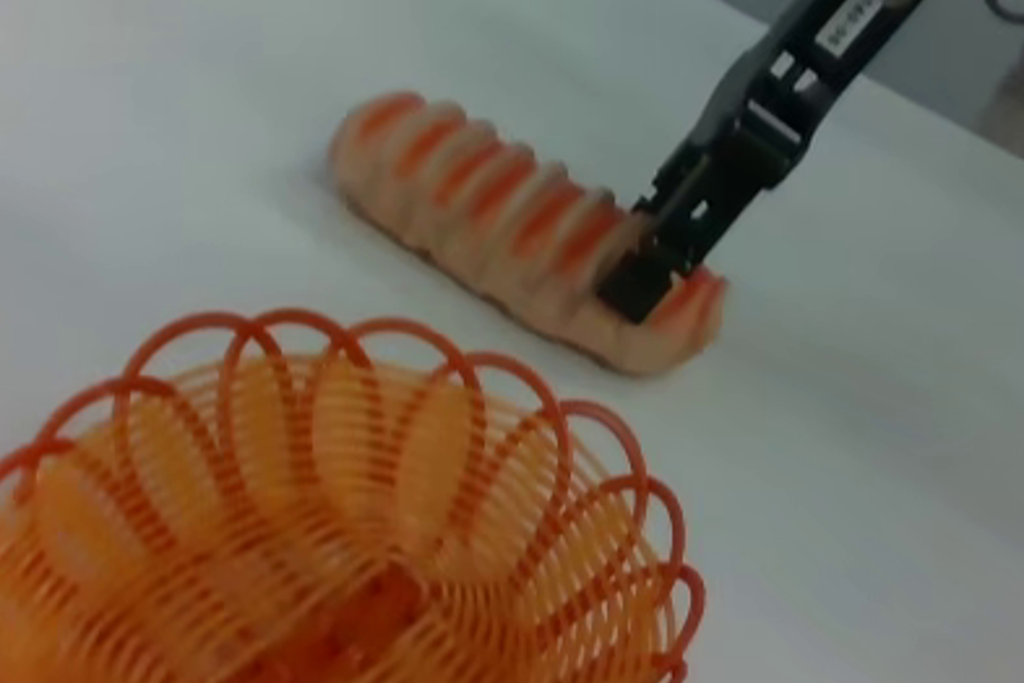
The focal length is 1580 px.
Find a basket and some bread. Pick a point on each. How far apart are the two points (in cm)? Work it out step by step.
Basket: at (295, 616), depth ≈ 34.9 cm
Bread: at (459, 194), depth ≈ 50.7 cm
Difference across the image ≈ 11.1 cm
Depth difference = 50.7 - 34.9 = 15.8 cm
Straight-line distance = √(difference across the image² + depth difference²) = √(11.1² + 15.8²) = 19.3 cm
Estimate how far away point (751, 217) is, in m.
0.64
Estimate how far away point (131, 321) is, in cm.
43.9
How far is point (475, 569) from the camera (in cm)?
38.2
